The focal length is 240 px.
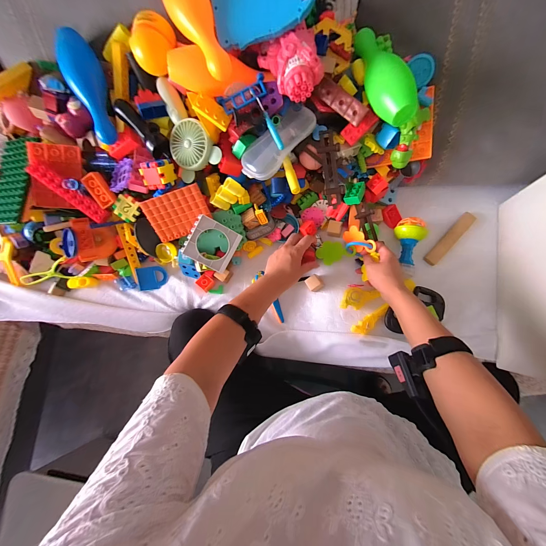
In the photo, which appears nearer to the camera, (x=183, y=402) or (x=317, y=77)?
(x=183, y=402)

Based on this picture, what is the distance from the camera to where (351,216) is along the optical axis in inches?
21.64

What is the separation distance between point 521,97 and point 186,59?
24.06 inches

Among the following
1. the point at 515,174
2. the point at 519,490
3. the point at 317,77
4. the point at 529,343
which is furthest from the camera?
the point at 515,174

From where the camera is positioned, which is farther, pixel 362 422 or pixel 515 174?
pixel 515 174

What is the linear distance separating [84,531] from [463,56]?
762 millimetres

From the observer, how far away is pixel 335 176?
0.47m

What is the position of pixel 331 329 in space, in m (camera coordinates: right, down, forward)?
(0.134, 0.130, 0.550)

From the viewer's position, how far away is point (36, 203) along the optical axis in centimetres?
51.2

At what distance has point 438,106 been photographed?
0.46m

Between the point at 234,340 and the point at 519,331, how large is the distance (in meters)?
0.55

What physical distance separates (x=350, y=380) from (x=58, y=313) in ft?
2.89

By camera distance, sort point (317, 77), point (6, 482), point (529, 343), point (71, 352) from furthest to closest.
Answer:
point (71, 352) → point (6, 482) → point (529, 343) → point (317, 77)

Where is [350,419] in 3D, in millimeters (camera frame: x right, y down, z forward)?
(128, 242, 398)

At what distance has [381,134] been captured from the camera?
46.7 centimetres

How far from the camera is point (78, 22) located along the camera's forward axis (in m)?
0.45

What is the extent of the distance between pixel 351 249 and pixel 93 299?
2.042 feet

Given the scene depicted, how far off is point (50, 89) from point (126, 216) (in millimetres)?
264

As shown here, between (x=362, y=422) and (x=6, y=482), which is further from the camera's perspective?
(x=6, y=482)

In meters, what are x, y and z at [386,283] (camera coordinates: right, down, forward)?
(0.205, 0.019, 0.433)

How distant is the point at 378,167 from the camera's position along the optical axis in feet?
1.69

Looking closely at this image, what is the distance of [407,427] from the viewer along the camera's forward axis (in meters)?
0.44

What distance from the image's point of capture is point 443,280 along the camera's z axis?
552 mm
